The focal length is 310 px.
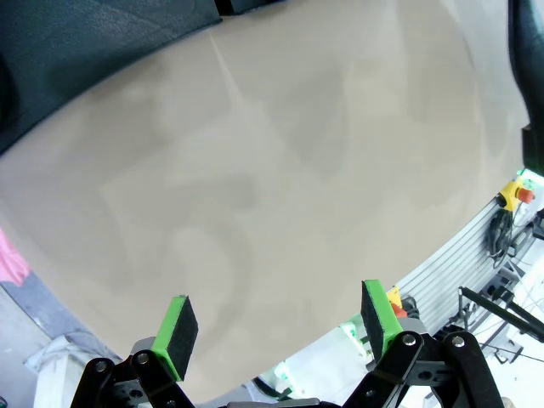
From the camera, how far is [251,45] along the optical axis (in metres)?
0.224

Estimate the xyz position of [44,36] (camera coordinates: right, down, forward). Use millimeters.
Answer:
(-122, -92, 112)

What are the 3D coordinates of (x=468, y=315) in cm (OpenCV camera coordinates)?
(58.6, 31.8, 75.3)

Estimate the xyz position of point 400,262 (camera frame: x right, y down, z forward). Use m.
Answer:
(0.173, 0.071, 0.388)

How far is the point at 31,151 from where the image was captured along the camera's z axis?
186 millimetres

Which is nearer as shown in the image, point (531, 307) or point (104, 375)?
point (104, 375)

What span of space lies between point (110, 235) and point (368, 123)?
264 millimetres

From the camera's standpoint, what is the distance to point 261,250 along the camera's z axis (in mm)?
298

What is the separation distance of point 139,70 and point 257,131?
10.9 cm

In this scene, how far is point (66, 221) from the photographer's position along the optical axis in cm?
21.7

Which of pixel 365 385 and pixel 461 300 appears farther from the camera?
pixel 461 300

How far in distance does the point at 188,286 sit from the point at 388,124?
262 millimetres

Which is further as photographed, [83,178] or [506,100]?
[506,100]

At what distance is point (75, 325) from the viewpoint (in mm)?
1174

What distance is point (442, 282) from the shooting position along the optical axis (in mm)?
708

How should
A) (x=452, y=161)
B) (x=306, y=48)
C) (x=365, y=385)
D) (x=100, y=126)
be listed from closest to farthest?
(x=365, y=385) < (x=100, y=126) < (x=306, y=48) < (x=452, y=161)

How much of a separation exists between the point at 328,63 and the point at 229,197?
0.493 ft

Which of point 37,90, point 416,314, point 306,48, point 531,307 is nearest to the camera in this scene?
point 37,90

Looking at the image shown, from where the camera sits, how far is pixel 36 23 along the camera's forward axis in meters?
0.105

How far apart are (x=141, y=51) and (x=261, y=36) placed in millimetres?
116

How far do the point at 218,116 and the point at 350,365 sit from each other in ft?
1.529

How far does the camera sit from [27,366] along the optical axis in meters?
1.136

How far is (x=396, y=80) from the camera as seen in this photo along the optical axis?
28.5 cm
